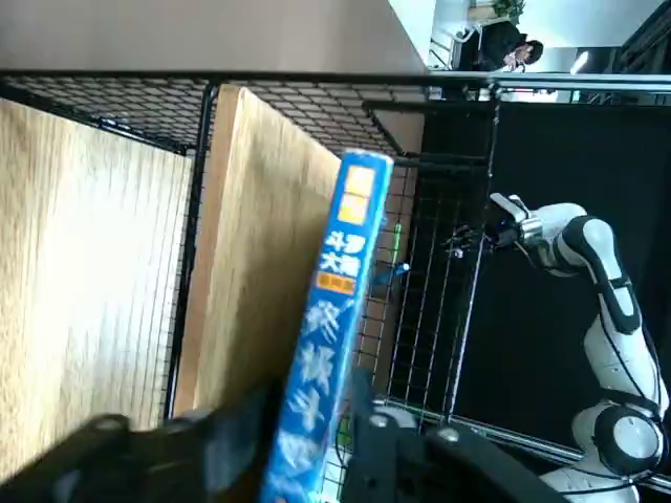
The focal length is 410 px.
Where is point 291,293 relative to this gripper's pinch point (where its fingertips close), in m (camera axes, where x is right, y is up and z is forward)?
(-0.014, 0.033, 0.043)

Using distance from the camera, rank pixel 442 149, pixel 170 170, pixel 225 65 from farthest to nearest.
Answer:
pixel 442 149 > pixel 225 65 > pixel 170 170

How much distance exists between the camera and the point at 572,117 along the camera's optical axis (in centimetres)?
118.3

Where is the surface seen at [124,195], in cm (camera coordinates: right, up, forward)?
(-14.7, 4.3, 27.9)

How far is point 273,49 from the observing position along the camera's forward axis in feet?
1.456

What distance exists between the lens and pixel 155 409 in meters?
0.343

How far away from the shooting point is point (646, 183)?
1.137 m

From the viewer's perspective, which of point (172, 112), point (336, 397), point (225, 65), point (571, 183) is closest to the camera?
point (336, 397)

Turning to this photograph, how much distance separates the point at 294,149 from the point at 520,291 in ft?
3.870

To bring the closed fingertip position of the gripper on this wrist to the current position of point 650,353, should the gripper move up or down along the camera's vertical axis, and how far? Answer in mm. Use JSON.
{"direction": "down", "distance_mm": 113}

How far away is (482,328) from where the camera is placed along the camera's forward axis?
123.6cm

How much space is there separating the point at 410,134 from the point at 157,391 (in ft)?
3.338

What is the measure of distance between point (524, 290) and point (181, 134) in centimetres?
114.3

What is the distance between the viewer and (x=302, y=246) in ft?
0.665

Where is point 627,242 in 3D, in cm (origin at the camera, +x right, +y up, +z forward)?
(83.6, 4.3, 116.2)

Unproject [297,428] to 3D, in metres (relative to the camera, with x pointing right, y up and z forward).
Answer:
(-0.012, -0.049, 0.116)

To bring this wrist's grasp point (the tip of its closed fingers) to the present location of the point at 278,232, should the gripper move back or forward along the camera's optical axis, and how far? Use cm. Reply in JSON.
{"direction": "forward", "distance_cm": 2.4}

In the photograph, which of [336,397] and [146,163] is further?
[146,163]

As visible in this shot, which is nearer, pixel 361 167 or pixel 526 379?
pixel 361 167

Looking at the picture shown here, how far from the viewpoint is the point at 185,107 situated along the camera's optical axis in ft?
0.668

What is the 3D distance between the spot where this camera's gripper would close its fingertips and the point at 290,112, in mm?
161

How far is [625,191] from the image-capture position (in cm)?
115.4

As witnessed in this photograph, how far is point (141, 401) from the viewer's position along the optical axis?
325 mm

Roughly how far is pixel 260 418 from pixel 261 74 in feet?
0.384

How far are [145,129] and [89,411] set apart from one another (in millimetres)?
201

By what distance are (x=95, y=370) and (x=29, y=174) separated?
0.450 ft

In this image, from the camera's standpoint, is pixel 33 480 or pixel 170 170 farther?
pixel 170 170
